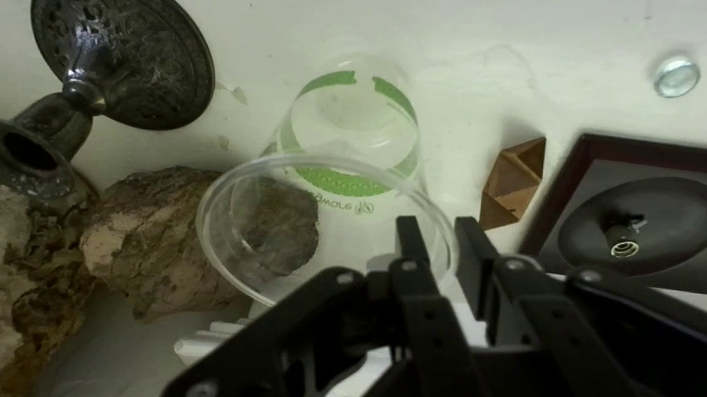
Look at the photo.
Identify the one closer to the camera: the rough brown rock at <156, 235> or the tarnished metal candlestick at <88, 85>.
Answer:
tarnished metal candlestick
